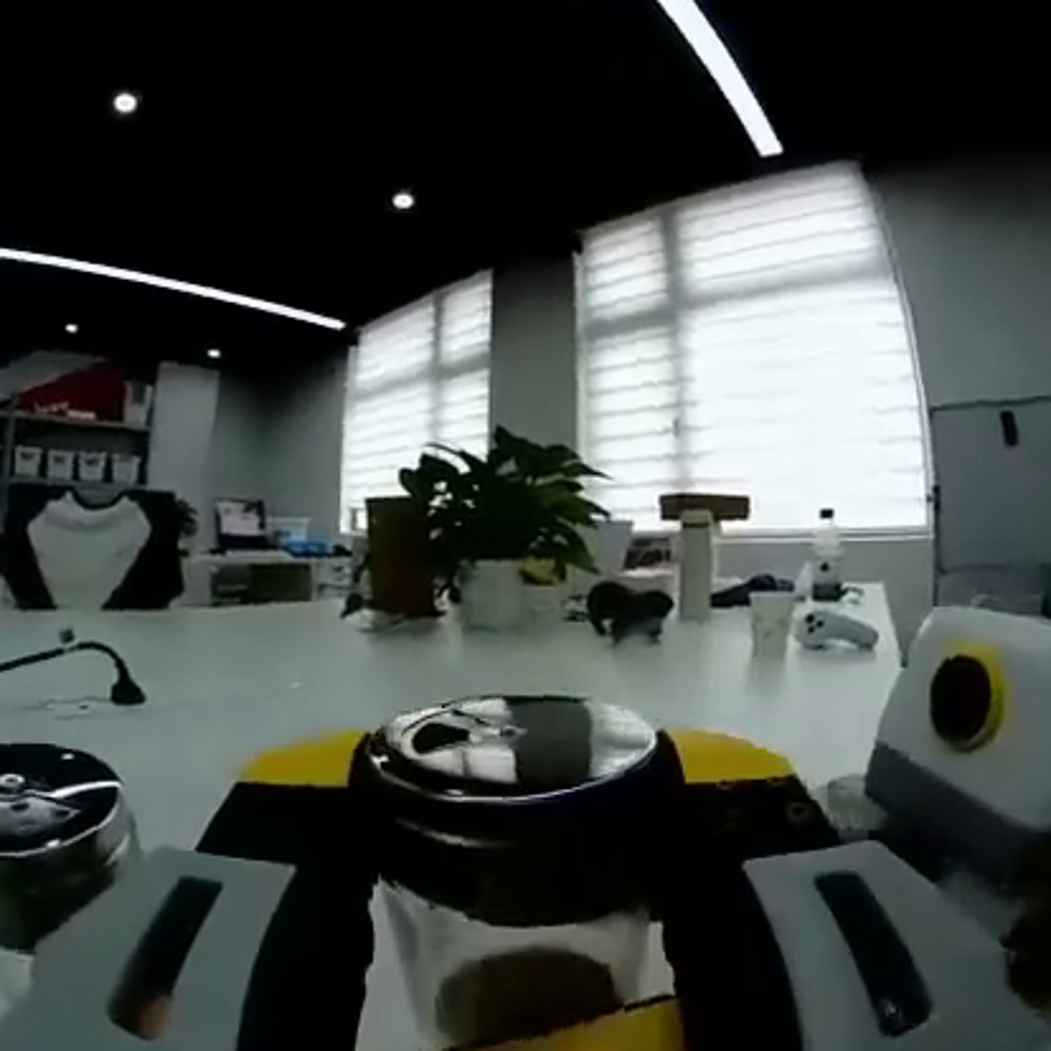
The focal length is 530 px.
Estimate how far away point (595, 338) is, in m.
2.82
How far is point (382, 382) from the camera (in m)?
4.12
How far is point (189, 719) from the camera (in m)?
0.38
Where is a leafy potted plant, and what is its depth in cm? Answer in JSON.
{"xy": [511, 506], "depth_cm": 93.7}
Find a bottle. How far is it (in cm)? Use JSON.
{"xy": [826, 542], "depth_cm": 94.2}
